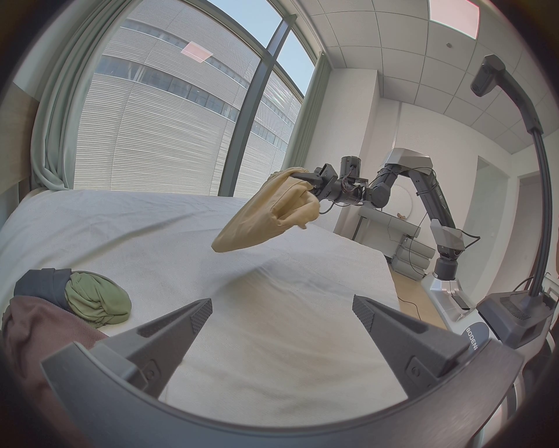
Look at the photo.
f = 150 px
closest between the surface at [389, 108] and the surface at [233, 121] ... The surface at [233, 121].
distance between the surface at [382, 115] and the surface at [233, 121] ... 2.77 metres.
the surface at [249, 160] distance to camera ... 1.60 metres.
Distance (the surface at [389, 108], the surface at [346, 243]) ... 3.06 metres.
closer to viewer the surface at [382, 115] vs the surface at [346, 243] ... The surface at [346, 243].
distance the surface at [249, 160] to the surface at [403, 293] ... 2.45 metres.
camera range to the surface at [402, 248] ... 1.97 metres.
the surface at [403, 293] depth ... 1.44 metres.
